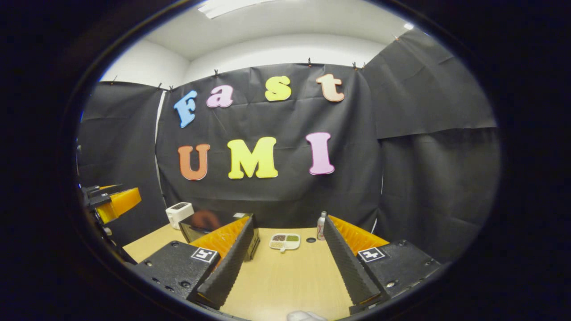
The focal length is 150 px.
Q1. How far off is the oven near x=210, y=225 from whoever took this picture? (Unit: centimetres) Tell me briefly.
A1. The range from the camera to the oven near x=210, y=225 is 51.6 cm.

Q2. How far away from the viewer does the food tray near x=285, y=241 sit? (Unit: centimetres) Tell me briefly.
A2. The distance from the camera to the food tray near x=285, y=241 is 62.7 cm.

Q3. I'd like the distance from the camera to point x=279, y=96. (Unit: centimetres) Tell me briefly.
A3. The camera is separated from point x=279, y=96 by 88.7 cm.

